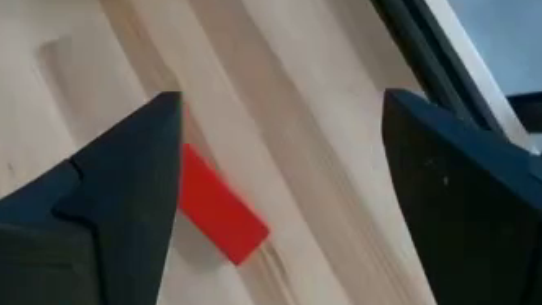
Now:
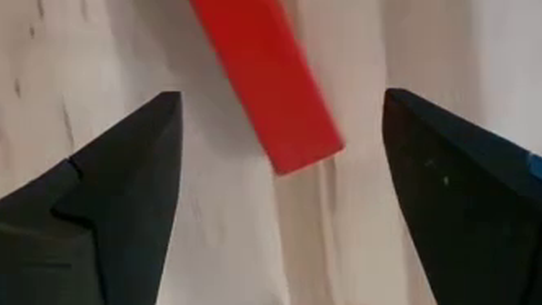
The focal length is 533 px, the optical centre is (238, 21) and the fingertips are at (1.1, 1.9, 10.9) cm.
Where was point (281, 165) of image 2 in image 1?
[236, 258]
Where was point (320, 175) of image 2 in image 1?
[268, 260]
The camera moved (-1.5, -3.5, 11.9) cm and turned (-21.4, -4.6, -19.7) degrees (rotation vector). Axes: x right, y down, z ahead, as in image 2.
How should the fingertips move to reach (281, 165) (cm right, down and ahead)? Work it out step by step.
Same point in image 1: (236, 258)
Lens distortion: small
With the camera's turn undone = (236, 258) rotated by (21.4, 4.6, 19.7) degrees = (236, 42)
Shift in y = 42 - 165 = -123 px
Pixels from centre = 42 - 21 = 21 px
Depth = (focal length * move down - pixels from centre * move ahead) / shift = (533 * (-3.5) - 21 * 11.9) / (-123) = (-1865.5 - 249.9) / (-123) = -2115.4 / (-123) = 17.2 cm
Right of the camera = (x - centre x) * depth / focal length = (281 - 238) * 17.2 / 533 = 1.4 cm
Down from the camera = (y - centre y) * depth / focal length = (165 - 21) * 17.2 / 533 = 4.6 cm
From the fingertips = (right, down, depth) - fingertips = (1.4, 4.6, 17.2) - (1.1, 1.9, 10.9) = (0.3, 2.7, 6.3) cm
If I closed now, would that point be between the fingertips? no
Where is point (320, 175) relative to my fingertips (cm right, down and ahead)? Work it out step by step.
Same point in image 1: (268, 260)
Lens distortion: small
With the camera's turn undone = (268, 260) rotated by (21.4, 4.6, 19.7) degrees = (263, 54)
Shift in y = 54 - 175 = -121 px
Pixels from centre = 54 - 21 = 33 px
Depth = (focal length * move down - pixels from centre * move ahead) / shift = (533 * (-3.5) - 33 * 11.9) / (-121) = (-1865.5 - 392.7) / (-121) = -2258.2 / (-121) = 18.7 cm
Right of the camera = (x - centre x) * depth / focal length = (320 - 238) * 18.7 / 533 = 2.9 cm
Down from the camera = (y - centre y) * depth / focal length = (175 - 21) * 18.7 / 533 = 5.4 cm
From the fingertips = (right, down, depth) - fingertips = (2.9, 5.4, 18.7) - (1.1, 1.9, 10.9) = (1.8, 3.5, 7.8) cm
If I closed now, would that point be between the fingertips? no
